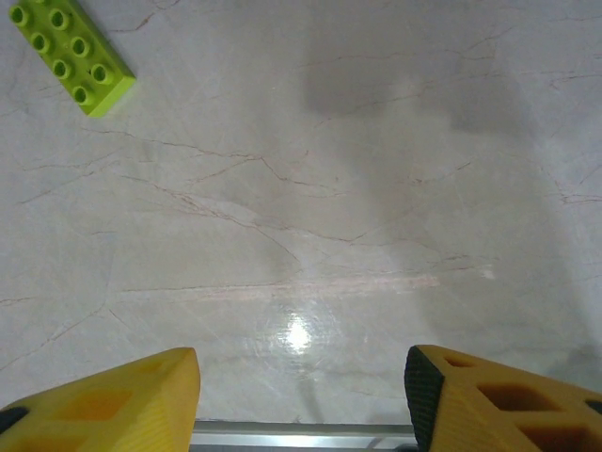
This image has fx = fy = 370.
Operator: Need to know if the spot at pixel (435, 398) is further from the camera than the spot at pixel (76, 231). Reply YES or NO.
Robot: NO.
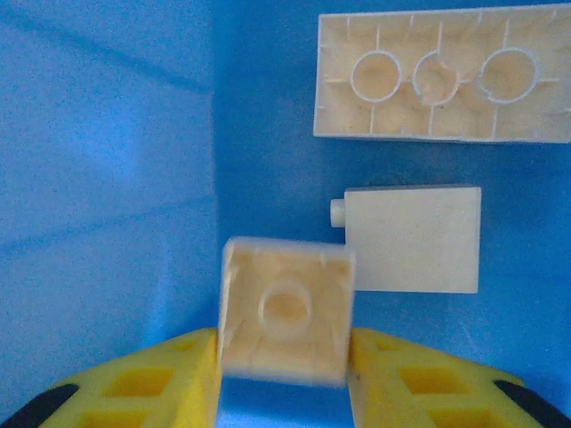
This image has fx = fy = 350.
Operator: Need to know if the spot at pixel (541, 280) is further from the camera than the spot at pixel (341, 382). Reply YES or NO.
Robot: YES.
